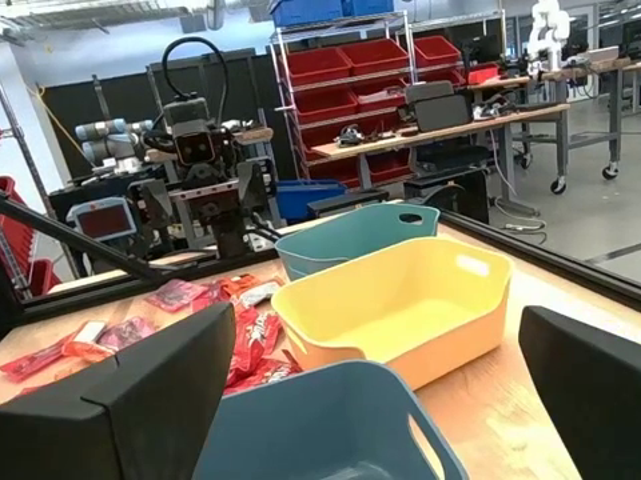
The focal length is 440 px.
(1) Should you shift left or right to be lined up with the small teal plastic bin located at (314, 427)?
Solution: The answer is left.
(2) What is the depth value of the small teal plastic bin located at (314, 427)?
Solution: That's 22.3 cm.
(3) vertical distance from gripper axis to the small teal plastic bin located at (314, 427) (end-effector frame)?
Solution: Should be 11.2 cm down.
